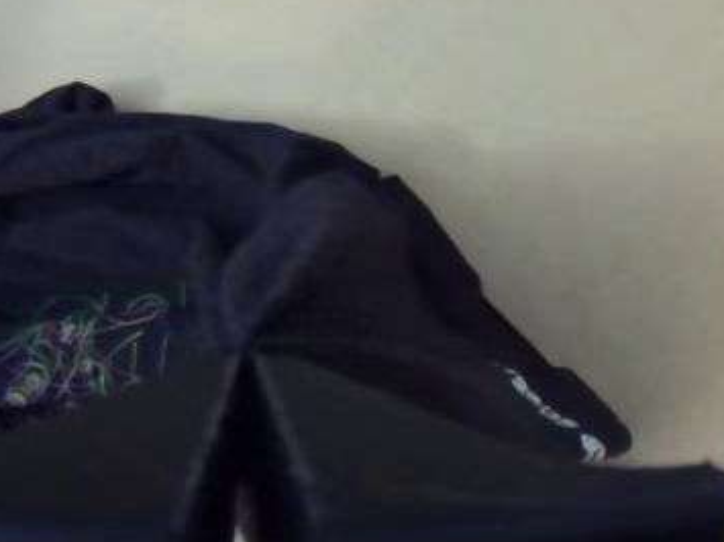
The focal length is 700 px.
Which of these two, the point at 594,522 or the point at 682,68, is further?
the point at 682,68

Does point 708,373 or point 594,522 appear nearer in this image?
point 594,522

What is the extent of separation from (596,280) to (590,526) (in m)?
0.294

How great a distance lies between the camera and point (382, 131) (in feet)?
1.199

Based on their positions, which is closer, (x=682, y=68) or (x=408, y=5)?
(x=682, y=68)

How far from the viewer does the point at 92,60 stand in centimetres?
44.0

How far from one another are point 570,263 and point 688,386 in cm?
8.3

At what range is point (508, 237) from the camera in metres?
0.336

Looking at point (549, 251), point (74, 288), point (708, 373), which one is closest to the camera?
point (708, 373)

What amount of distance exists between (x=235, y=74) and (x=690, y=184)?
26.3 centimetres

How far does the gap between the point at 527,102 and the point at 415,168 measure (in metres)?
0.067

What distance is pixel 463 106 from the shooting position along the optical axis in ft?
1.162

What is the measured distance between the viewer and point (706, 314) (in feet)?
0.983

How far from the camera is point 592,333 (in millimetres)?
316

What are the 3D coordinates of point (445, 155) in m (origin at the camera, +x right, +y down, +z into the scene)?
(0.043, -0.058, 0.352)

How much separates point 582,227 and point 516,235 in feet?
0.106

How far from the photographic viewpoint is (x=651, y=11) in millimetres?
330

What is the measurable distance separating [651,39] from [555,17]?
0.176ft

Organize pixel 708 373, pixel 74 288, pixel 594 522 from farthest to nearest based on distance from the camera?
pixel 74 288 > pixel 708 373 > pixel 594 522

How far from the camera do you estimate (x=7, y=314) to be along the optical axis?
0.380m

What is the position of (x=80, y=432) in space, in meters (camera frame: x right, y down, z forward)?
(-0.025, 0.015, 0.059)

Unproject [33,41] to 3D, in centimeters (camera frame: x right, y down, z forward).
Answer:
(-24.5, -17.0, 46.4)

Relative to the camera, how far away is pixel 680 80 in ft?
1.052
